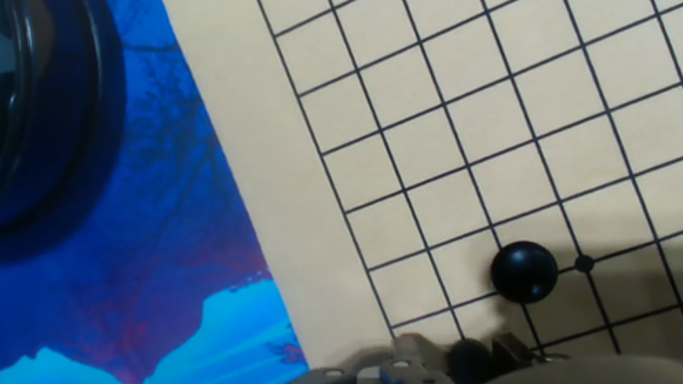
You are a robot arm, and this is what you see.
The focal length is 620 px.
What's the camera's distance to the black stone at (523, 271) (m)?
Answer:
Roughly 0.211 meters
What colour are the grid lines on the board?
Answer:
Black
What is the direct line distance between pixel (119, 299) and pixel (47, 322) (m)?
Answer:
Roughly 0.035 meters
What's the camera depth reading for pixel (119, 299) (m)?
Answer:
Roughly 0.250 meters
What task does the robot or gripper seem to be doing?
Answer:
Placing or picking up Go stones on a board
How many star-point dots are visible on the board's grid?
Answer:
There is one dot visible on the grid.
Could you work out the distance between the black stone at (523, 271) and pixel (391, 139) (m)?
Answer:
Roughly 0.064 meters
